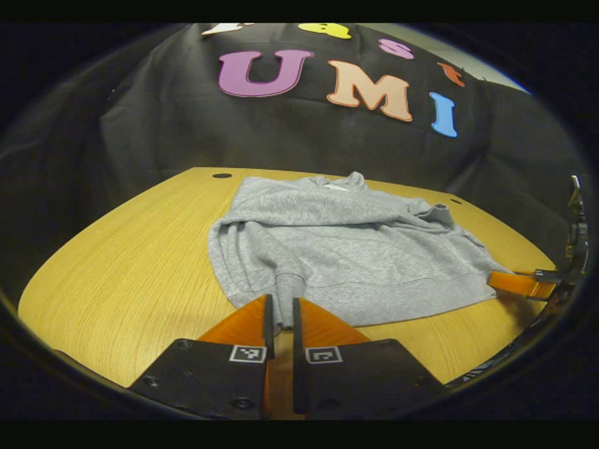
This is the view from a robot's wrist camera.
depth of pixel (310, 173): 0.678 m
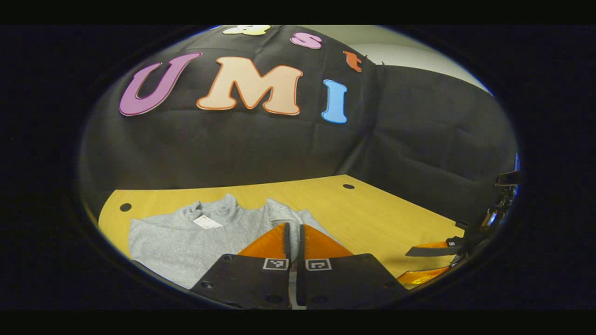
depth of pixel (197, 264): 0.151 m
